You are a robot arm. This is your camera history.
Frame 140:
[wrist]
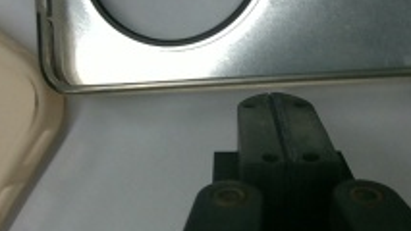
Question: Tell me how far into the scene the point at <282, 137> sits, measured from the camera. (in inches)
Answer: Estimated at 2.9 inches.

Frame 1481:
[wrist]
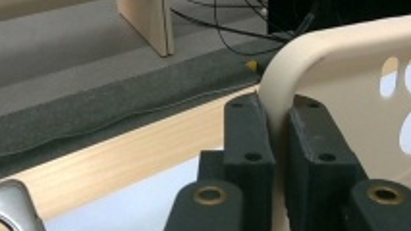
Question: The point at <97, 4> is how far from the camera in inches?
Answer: Approximately 94.6 inches.

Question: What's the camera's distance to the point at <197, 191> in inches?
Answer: 2.9 inches.

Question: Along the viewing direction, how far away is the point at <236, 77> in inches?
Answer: Maybe 69.3 inches.

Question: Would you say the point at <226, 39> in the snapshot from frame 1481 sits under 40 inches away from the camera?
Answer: no

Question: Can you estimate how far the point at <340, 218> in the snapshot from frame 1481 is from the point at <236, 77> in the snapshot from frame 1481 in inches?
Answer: Around 66.8 inches.

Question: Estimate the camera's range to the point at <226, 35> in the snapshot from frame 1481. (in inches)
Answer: Estimated at 80.7 inches.

